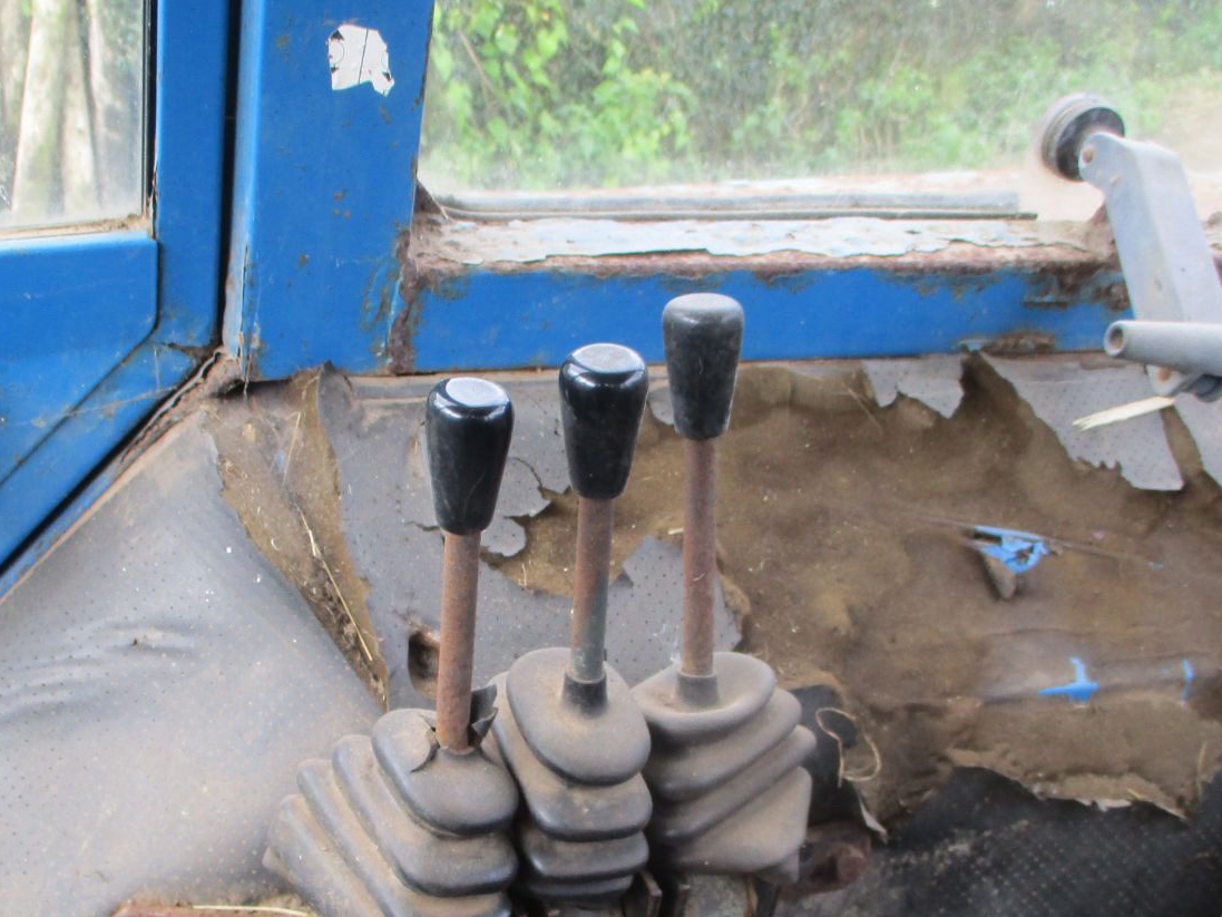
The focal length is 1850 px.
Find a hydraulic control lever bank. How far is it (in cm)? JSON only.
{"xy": [563, 789], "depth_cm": 64.3}
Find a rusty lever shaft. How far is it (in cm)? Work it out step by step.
Pixel: (701, 426)
Edge pixels: (697, 700), (701, 293)
Size in pixels = √((701 − 697)² + (700 − 293)²) = 407 px
Physical size ≈ 13.6 cm
Distance from the camera = focal length × physical size ÷ size in pixels = 1850 × 13.6 ÷ 407 = 61.8 cm
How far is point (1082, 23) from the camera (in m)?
0.975
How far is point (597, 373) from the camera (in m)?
0.584
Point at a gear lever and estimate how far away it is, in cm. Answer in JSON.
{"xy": [419, 768], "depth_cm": 64.8}
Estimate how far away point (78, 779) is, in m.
0.830
